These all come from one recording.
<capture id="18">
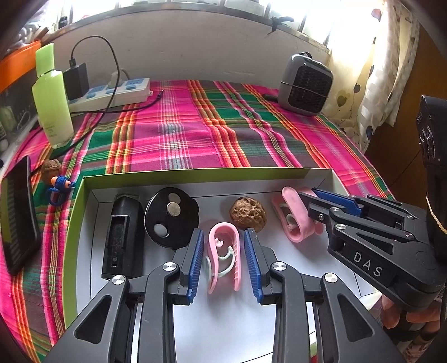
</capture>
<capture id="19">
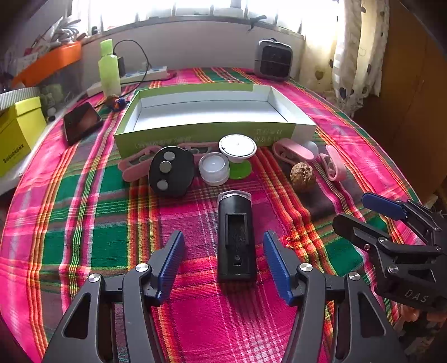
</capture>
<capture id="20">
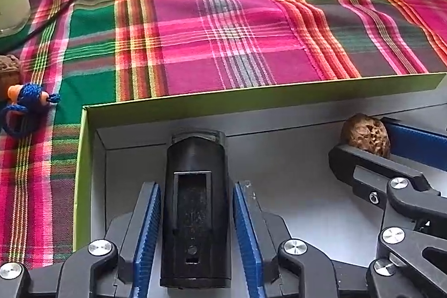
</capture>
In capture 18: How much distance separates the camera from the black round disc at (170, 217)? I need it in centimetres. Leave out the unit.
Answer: 11.2
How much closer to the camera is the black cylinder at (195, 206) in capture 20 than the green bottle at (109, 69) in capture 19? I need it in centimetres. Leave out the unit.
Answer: 14.5
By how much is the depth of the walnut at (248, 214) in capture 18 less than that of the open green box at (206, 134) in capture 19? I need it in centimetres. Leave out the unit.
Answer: 4.8
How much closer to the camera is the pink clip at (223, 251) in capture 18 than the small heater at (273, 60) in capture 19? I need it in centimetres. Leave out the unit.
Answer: 27.3
